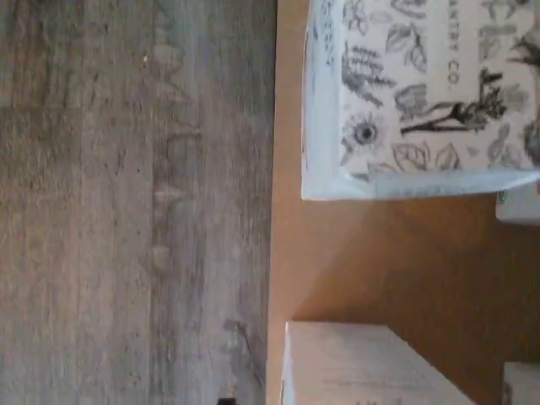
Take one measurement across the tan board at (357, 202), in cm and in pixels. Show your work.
Physical span ≈ 14.3 cm
Opposite edges: (272, 202), (494, 202)
Span in pixels = 494 − 272 = 222 px
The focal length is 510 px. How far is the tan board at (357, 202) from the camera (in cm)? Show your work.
Depth = focal length × physical span / span in pixels = 510 × 14.3 / 222 = 32.9 cm
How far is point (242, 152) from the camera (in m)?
0.40
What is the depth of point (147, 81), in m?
0.40
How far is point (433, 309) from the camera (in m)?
0.33
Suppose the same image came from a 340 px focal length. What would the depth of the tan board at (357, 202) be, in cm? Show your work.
Depth = focal length × physical span / span in pixels = 340 × 14.3 / 222 = 21.9 cm
